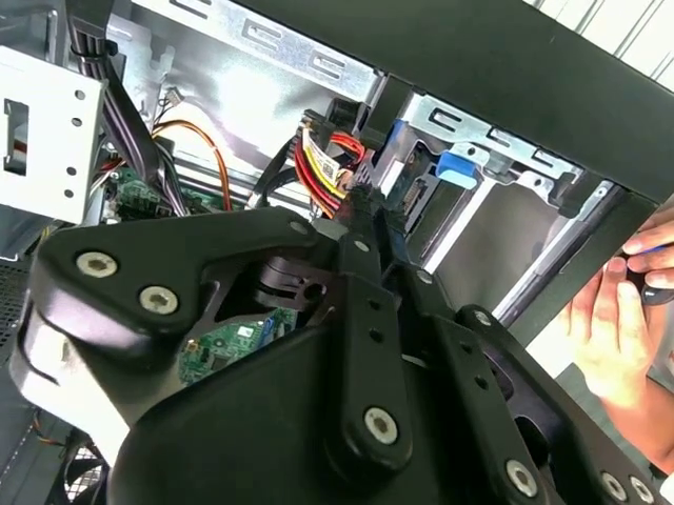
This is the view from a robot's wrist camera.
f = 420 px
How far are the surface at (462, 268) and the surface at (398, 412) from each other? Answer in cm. about 22.9 centimeters
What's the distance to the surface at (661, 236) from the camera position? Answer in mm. about 364 millimeters
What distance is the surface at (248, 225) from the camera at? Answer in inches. about 4.0 inches
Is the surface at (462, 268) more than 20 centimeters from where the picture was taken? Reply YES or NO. YES
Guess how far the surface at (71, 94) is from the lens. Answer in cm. about 14.2 centimeters
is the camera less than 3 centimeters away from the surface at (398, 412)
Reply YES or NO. NO
